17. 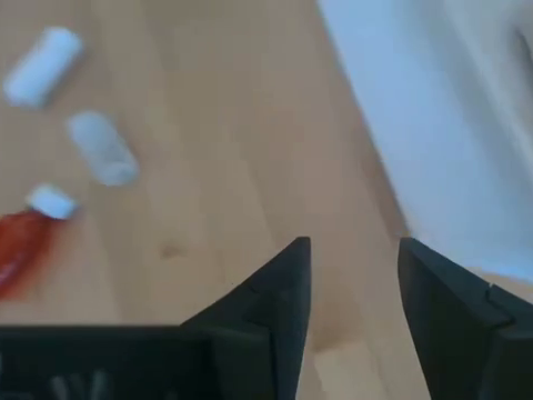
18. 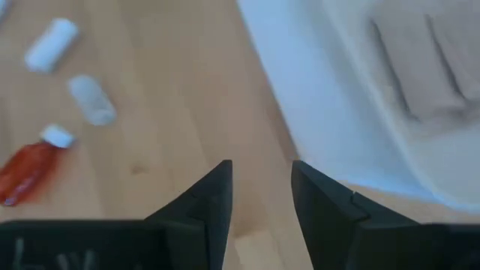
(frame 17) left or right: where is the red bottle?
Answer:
left
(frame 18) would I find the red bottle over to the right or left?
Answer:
left
